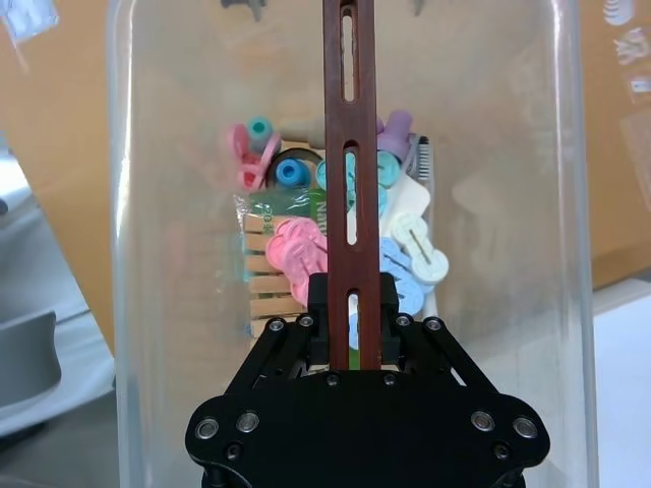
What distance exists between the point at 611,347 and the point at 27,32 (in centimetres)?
63.4

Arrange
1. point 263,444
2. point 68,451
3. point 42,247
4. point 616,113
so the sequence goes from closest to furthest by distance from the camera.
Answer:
point 263,444 → point 616,113 → point 42,247 → point 68,451

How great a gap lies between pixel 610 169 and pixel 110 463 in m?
1.183

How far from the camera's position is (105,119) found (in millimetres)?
394

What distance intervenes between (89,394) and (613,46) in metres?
0.899

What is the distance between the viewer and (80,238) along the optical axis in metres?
0.411

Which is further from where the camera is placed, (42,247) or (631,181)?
(42,247)

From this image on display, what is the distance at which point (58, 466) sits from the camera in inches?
39.24

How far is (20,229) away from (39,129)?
0.211m

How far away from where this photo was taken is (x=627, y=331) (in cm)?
36.6

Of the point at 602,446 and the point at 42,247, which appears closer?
the point at 602,446

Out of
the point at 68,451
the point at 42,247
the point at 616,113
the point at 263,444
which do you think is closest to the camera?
the point at 263,444

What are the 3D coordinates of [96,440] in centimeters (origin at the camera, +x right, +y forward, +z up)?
(-56.4, 98.1, -48.6)

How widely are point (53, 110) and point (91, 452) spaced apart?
0.935 m

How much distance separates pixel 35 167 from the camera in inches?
15.88

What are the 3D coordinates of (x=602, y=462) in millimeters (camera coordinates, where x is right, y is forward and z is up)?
(268, 380, -208)

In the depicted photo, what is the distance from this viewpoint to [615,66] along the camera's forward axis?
1.217 ft

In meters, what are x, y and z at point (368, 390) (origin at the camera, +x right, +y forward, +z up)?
(0.014, 0.119, -0.044)

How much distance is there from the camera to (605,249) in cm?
39.4

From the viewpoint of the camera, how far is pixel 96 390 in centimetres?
71.3

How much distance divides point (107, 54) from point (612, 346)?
528 mm

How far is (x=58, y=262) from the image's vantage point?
1.782 feet

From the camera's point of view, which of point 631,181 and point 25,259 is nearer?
point 631,181
